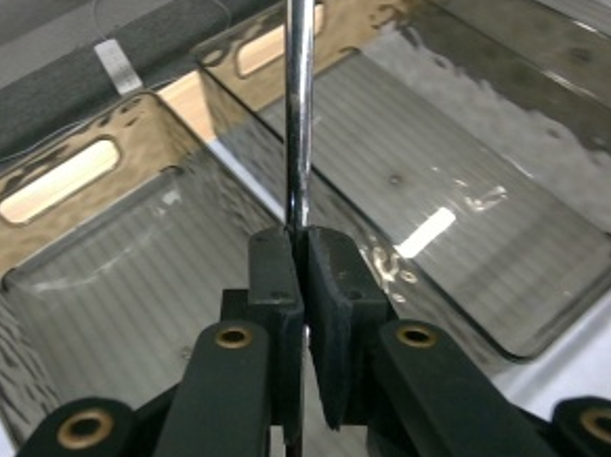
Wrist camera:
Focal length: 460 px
Ranking the surface at x=45, y=200 and the surface at x=97, y=68 by depth, the farther comes out as the surface at x=97, y=68.
Comparing how far the surface at x=376, y=300 and the surface at x=519, y=321 are from the camera, the nearer is the surface at x=376, y=300.
From the surface at x=34, y=196 to the surface at x=519, y=321 it is 30.7 cm.
In the depth comparison of the surface at x=391, y=158 and the surface at x=34, y=196, the closer one is the surface at x=34, y=196.
